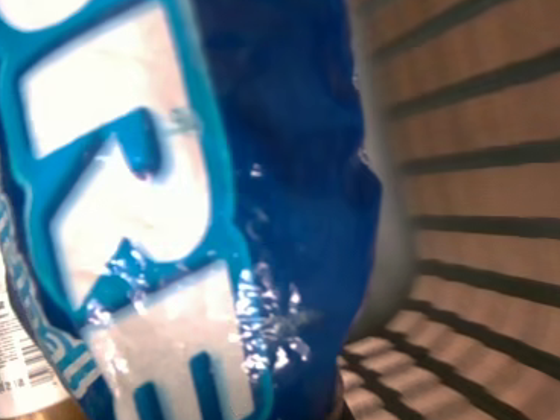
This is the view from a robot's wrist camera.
Question: By what amount is the surface at column 439, row 76 deeper than the surface at column 64, row 190, in inches? Roughly is fine. Digits only.
Answer: 9

Question: By what amount is the surface at column 513, row 400 deeper than the surface at column 317, row 250, in inches? Roughly is fine. Digits only.
Answer: 7

Question: By what amount is the surface at column 408, row 201 deeper than the surface at column 262, row 335, in inches? Roughly is fine. Digits only.
Answer: 11

Question: What's the spatial distance between the surface at column 439, row 76 and the surface at column 463, row 198, in inches? Roughly is fine. Digits only.
Answer: 3

Question: Depth estimate for the surface at column 463, row 198, please. In inches, please. Roughly is fine. Digits only.
Answer: 11

Question: Using depth, how far is the surface at column 513, row 400 from the surface at column 317, row 250, in inches? Roughly is fine. Digits only.
Answer: 8

